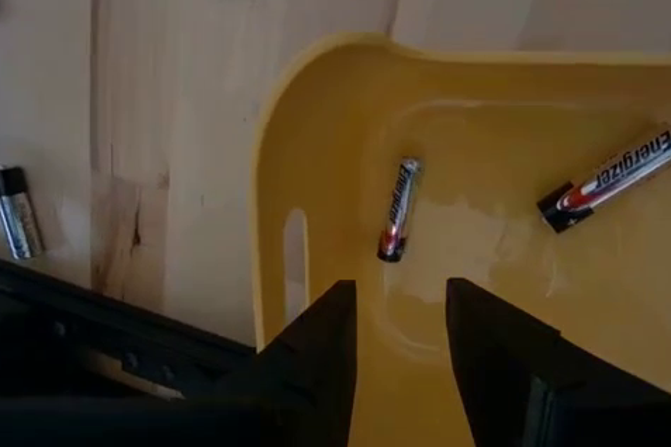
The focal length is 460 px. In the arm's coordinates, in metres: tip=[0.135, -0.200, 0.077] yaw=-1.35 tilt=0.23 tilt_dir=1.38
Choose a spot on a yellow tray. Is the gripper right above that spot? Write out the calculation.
Yellow tray: at (321, 120)
Where the gripper would land: (420, 218)
Gap right in the image: about -0.028 m
Gap up in the image: about 0.041 m
Image right, in the arm's axes = (cos(yaw), sin(yaw)) = (cos(-1.35), sin(-1.35)) = (0.219, -0.976)
Image up, in the arm's axes = (-sin(yaw), cos(yaw)) = (0.976, 0.219)
Move = gap right * image right + gap up * image up = -0.028 * (0.219, -0.976) + 0.041 * (0.976, 0.219) = (0.034, 0.036) m
Goal = tip + move = (0.135, -0.200) + (0.034, 0.036) = (0.169, -0.164) m
Length of the move = sqrt(0.034^2 + 0.036^2) = 0.050 m
Lined up (within 0.02 m)? 0.050 >= 0.02, so no
